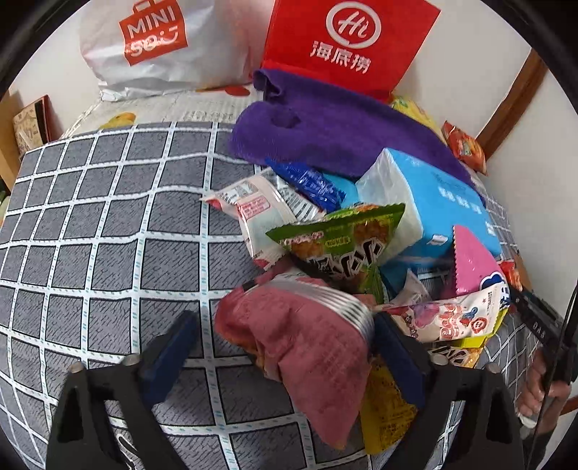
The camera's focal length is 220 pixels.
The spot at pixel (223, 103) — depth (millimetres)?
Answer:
232 millimetres
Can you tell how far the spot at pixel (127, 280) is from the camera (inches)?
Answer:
4.3 inches
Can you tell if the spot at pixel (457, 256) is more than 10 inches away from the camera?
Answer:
No
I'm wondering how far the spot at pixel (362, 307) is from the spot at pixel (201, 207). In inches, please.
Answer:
4.8 inches
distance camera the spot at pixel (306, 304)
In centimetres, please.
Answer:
8.6 centimetres
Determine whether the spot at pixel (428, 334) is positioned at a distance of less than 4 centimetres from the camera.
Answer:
No
